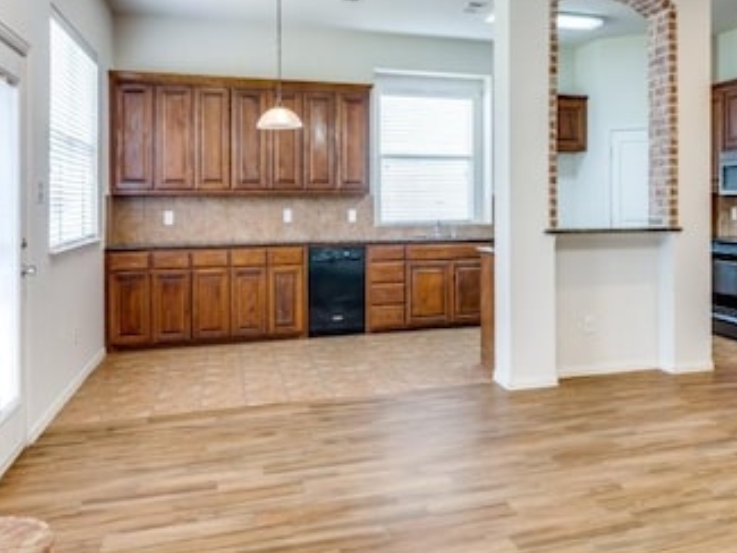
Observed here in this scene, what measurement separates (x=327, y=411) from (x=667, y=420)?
77.8 inches

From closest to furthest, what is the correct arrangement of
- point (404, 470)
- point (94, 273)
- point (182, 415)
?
point (404, 470), point (182, 415), point (94, 273)

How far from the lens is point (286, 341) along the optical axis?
7.10 meters

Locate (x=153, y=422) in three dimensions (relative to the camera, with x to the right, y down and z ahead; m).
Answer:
(-1.18, 0.80, 4.66)

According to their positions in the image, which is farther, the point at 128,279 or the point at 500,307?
the point at 128,279

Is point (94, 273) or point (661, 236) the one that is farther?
point (94, 273)

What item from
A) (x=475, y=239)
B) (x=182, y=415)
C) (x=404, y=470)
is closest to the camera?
(x=404, y=470)

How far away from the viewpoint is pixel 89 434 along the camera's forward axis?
4498 mm

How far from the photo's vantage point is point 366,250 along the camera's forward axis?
7175 mm

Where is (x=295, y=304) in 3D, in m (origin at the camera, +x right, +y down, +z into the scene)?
(-0.62, 0.24, 7.15)

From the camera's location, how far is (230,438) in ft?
14.0

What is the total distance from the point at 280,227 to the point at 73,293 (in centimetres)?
248

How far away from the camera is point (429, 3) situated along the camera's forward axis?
6.36m

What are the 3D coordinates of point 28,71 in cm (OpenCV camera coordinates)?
(-173, -108, 420)

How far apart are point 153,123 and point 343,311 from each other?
2.37m

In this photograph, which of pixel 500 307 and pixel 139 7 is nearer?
pixel 500 307

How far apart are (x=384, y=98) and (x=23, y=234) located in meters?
4.45

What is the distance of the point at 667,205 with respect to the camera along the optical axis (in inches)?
203

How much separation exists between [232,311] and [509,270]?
116 inches

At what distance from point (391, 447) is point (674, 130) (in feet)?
9.72

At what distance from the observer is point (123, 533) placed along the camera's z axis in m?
3.17

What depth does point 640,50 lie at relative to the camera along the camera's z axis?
737 centimetres

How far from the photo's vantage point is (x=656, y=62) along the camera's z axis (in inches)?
204
